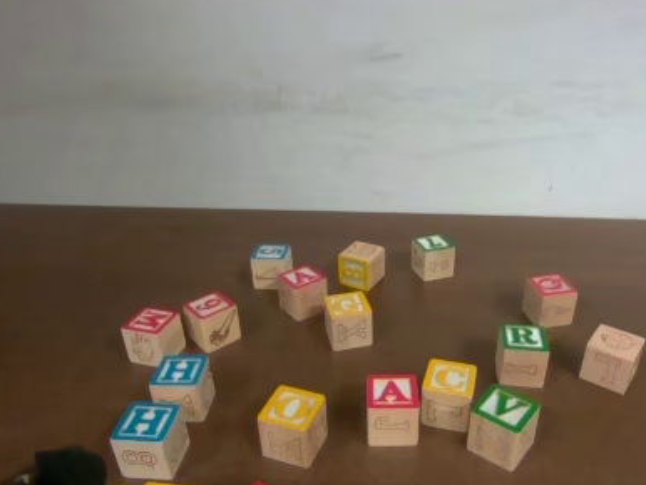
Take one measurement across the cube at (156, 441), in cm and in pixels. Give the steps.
Physical size ~ 4.2 cm
Endpoints: (111, 438), (187, 443)
Size in the image = sqrt((187 - 111)**2 + (443 - 438)**2) = 76 px
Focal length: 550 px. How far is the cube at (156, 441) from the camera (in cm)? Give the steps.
Depth = focal length * physical size / size in the image = 550 * 4.2 / 76 = 30.4 cm
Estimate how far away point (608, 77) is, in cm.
53.0
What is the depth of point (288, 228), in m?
0.589
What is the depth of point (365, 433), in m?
0.329
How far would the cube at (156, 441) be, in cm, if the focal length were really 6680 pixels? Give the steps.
Depth = focal length * physical size / size in the image = 6680 * 4.2 / 76 = 369.2 cm
